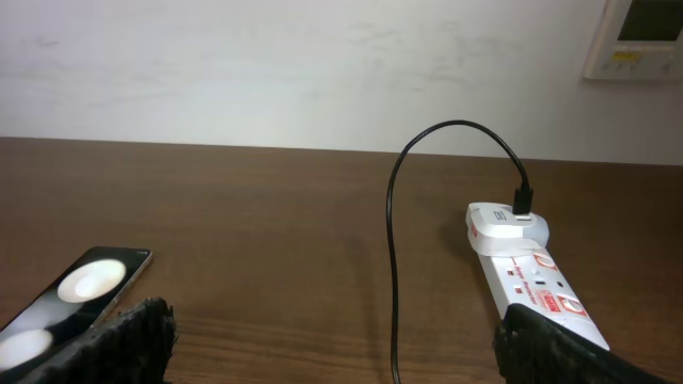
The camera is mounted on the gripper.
gripper lateral delta to the phone at (75, 303) ... 236 mm to the left.
the phone at (75, 303) forward offset from fingertips along the gripper's pointing direction ... 164 mm.
